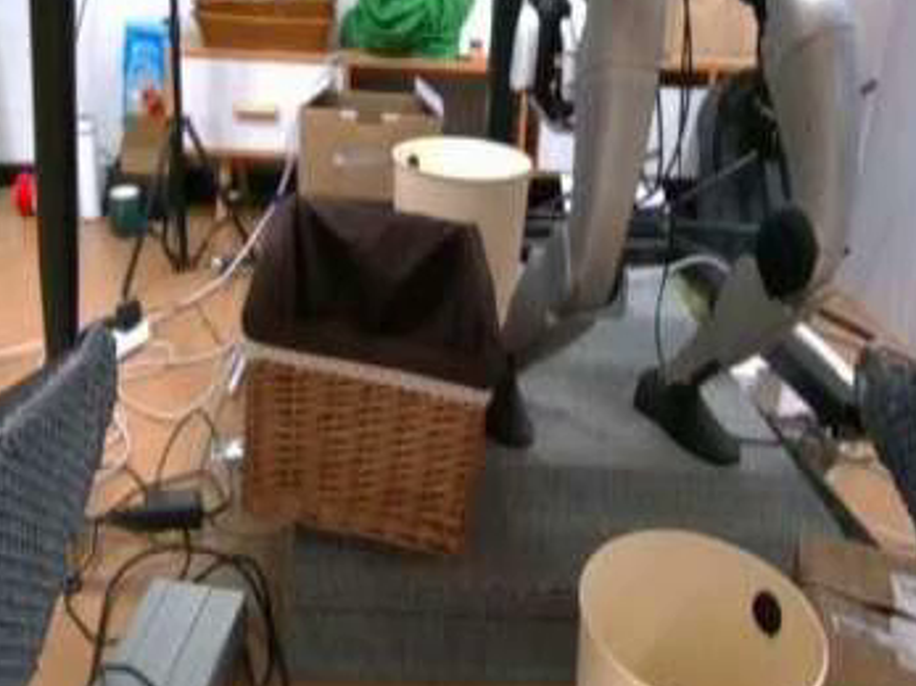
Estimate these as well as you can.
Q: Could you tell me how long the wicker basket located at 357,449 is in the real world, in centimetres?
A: 29 cm.
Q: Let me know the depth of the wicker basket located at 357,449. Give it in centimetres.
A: 108 cm.
